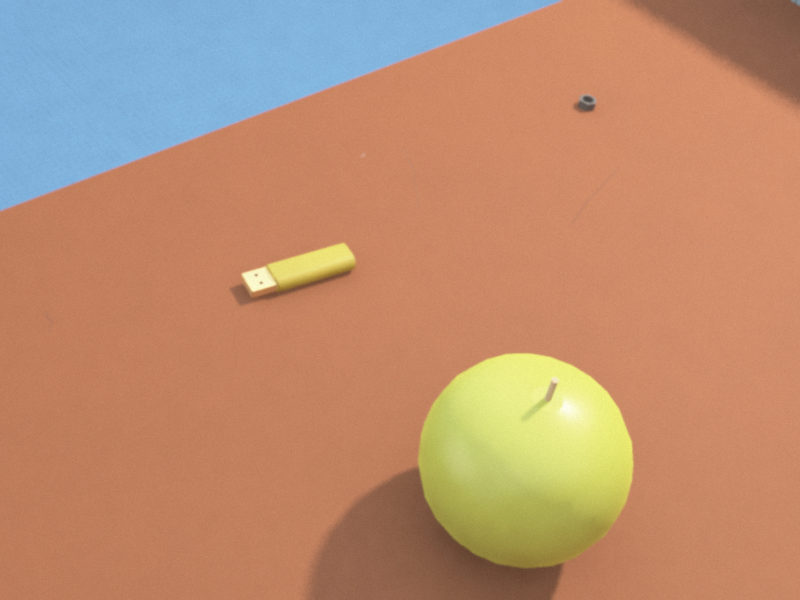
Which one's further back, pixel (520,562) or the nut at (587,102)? nut at (587,102)
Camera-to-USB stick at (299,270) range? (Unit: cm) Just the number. 44.7
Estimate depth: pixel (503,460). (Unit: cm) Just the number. 32.3
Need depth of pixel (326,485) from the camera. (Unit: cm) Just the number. 38.1
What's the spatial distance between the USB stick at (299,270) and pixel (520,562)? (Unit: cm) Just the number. 17.3
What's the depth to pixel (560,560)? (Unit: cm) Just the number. 34.0
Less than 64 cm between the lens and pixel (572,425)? Yes.
